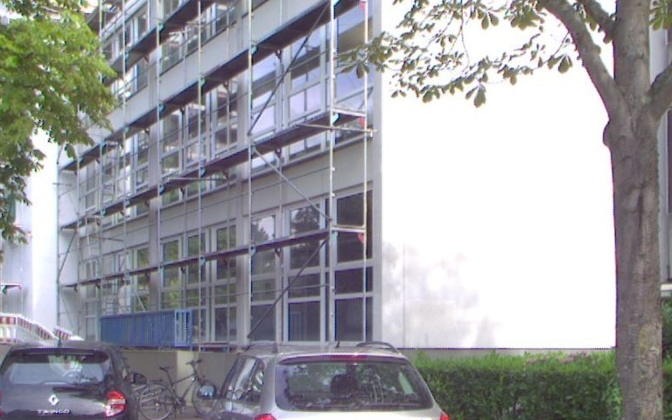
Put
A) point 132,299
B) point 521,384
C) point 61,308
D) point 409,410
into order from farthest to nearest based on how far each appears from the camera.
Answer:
1. point 61,308
2. point 132,299
3. point 521,384
4. point 409,410

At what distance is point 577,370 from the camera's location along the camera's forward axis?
1097 cm

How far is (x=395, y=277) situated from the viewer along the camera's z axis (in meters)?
15.4

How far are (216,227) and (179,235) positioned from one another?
2.30 meters

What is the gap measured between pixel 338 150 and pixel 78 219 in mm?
16903

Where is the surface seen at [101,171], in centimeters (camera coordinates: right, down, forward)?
(-812, -124, 2979)

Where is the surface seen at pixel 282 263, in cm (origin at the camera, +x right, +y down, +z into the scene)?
(-115, 109, 1818)

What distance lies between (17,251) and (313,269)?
1900cm

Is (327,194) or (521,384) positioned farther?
(327,194)

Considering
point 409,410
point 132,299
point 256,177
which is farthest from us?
point 132,299

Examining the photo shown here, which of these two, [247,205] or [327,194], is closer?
[327,194]

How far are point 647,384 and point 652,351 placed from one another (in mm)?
255

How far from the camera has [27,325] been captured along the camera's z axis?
27.6m

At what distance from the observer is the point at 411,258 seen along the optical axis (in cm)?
1573

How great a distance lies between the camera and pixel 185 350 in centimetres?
2202

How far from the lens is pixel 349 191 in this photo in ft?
54.6

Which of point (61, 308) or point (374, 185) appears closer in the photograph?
point (374, 185)

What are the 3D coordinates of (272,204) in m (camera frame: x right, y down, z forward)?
(-1.40, -0.11, 18.96)

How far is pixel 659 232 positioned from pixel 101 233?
24.4m

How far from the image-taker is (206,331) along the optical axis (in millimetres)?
22401

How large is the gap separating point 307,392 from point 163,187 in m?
16.9

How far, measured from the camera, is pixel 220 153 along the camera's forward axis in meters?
21.6

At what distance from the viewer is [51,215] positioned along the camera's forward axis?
30459mm
